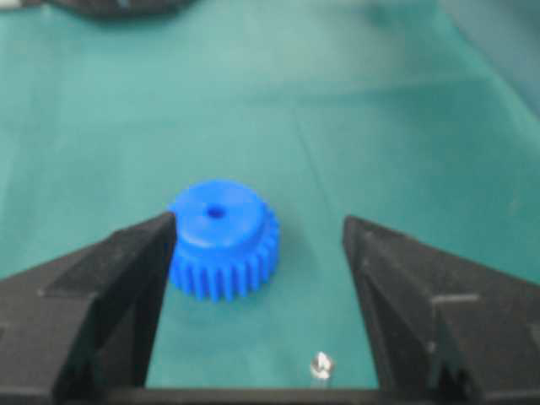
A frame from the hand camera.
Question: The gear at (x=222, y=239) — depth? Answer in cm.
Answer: 32.8cm

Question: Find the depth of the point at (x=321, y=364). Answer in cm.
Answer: 26.9cm

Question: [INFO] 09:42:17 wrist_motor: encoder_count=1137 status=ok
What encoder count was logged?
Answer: 1137

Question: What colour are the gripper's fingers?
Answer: Dark grey or black

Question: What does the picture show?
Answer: A toothed plastic gear sits on a green cloth-like surface between the two dark fingers of a gripper, with a small shiny metal object nearby.

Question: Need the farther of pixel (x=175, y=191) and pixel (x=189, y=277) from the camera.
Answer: pixel (x=175, y=191)

